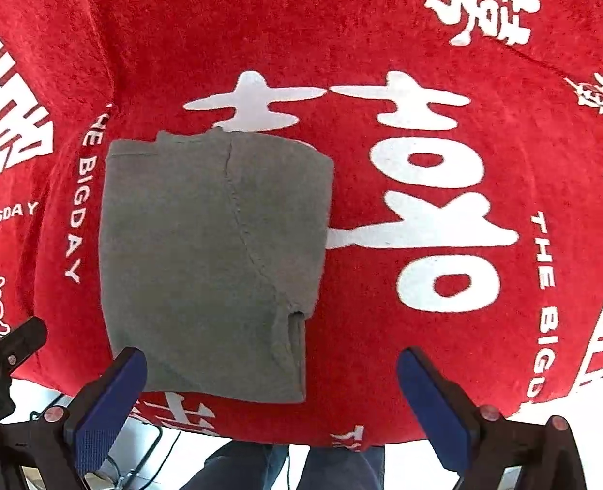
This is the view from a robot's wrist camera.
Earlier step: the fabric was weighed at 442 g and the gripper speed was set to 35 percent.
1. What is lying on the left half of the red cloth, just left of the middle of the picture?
It is a folded piece of grey-green fabric that looks like a garment.
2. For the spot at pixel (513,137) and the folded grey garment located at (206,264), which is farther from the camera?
The spot at pixel (513,137)
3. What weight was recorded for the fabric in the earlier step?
442 g
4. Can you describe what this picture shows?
A folded grey-green piece of fabric lies on a red cloth with white lettering, with dark gripper fingers with blue pads at the lower corners and someone's legs at the bottom edge.
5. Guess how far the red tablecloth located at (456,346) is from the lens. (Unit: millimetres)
About 278 mm
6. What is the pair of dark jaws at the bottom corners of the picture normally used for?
They are used for gripping and picking things up.
